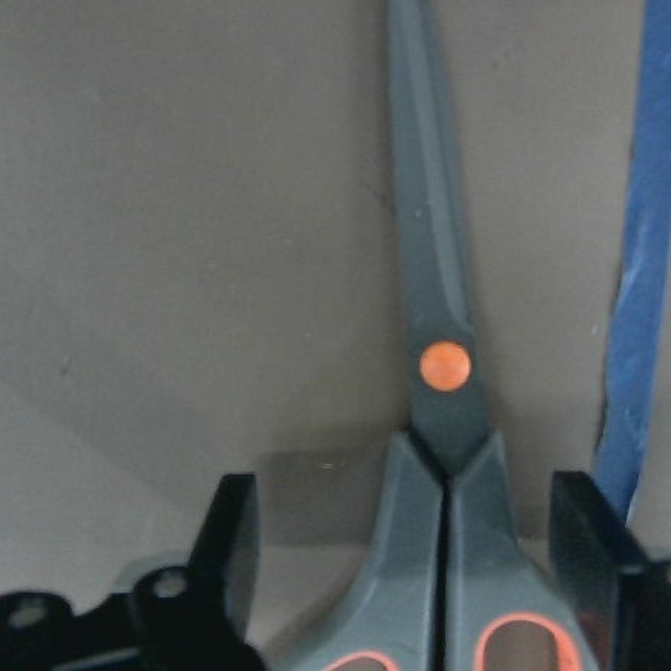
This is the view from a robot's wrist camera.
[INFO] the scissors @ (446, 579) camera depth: 14.7 centimetres
